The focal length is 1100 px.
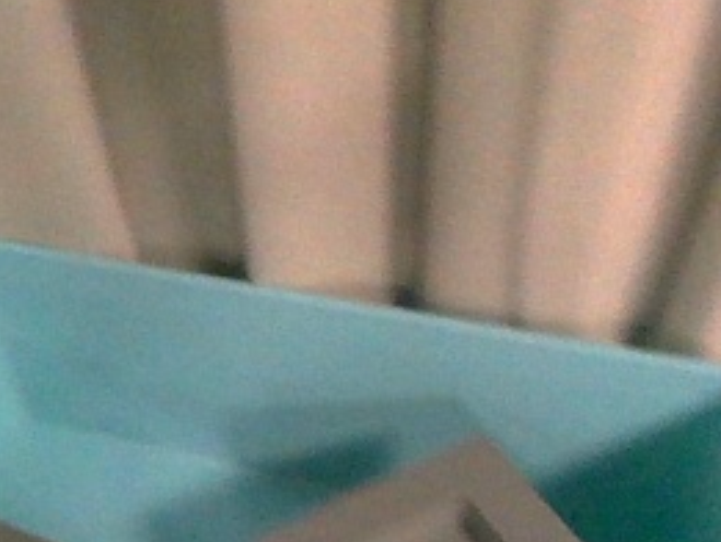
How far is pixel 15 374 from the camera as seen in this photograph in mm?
465

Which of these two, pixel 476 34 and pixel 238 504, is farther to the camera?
pixel 238 504

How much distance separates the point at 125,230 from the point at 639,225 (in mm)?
191

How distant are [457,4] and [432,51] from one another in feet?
0.079

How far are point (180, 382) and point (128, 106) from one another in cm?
11.3

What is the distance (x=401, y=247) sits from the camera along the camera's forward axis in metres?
0.396

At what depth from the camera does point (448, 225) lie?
1.232 feet

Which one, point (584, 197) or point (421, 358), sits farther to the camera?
point (421, 358)

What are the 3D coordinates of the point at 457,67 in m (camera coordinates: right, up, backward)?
(0.028, 0.059, -0.332)

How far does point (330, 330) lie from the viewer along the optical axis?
15.47 inches

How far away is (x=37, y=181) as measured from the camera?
411mm

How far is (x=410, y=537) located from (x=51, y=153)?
0.190m

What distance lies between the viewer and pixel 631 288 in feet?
1.232

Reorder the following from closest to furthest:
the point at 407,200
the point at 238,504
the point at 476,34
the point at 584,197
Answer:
1. the point at 476,34
2. the point at 584,197
3. the point at 407,200
4. the point at 238,504

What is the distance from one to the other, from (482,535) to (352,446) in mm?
103

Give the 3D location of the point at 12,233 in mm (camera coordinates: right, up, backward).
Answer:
(-138, 15, -431)

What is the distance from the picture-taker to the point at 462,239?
0.377 metres

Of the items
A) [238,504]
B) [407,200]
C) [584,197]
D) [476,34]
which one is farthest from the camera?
[238,504]

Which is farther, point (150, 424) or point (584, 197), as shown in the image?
point (150, 424)

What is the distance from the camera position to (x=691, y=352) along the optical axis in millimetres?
386

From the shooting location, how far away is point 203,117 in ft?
1.272

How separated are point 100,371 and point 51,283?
0.046 m

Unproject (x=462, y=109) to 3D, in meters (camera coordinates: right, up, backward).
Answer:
(0.030, 0.048, -0.341)
